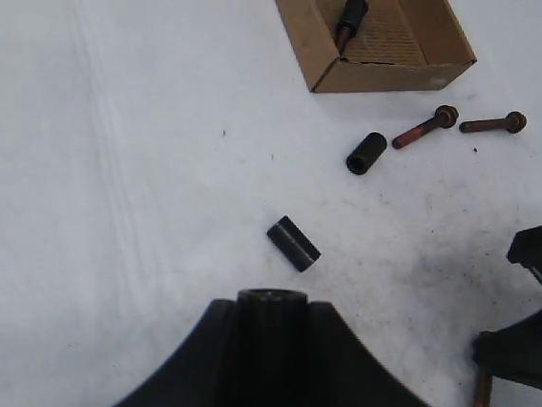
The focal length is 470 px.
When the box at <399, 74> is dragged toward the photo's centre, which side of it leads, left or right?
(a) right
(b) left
b

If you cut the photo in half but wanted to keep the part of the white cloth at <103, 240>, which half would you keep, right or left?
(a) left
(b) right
a

